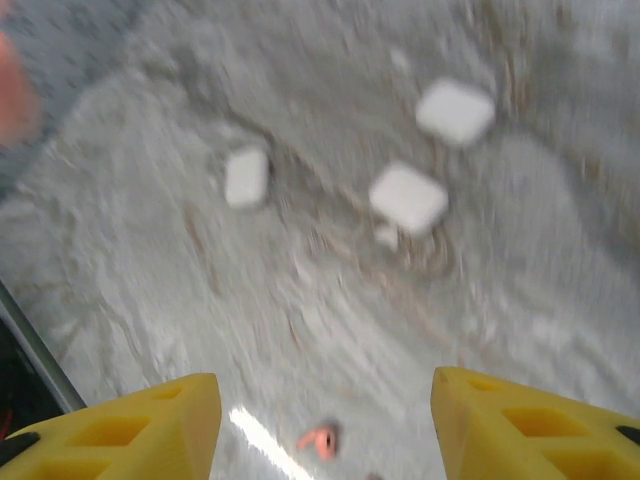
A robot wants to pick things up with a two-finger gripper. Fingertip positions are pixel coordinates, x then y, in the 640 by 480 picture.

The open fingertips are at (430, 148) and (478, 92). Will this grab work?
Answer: Yes

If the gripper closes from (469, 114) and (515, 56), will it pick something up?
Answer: No

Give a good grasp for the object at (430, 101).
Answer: [[430, 151], [472, 87]]

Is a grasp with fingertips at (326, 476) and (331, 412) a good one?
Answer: Yes

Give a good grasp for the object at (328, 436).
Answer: [[315, 460], [337, 421]]

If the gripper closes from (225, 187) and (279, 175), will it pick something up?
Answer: Yes

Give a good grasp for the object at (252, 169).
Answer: [[224, 164], [281, 199]]

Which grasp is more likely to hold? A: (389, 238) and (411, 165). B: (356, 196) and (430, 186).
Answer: A

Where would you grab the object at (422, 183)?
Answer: [[383, 233], [433, 172]]

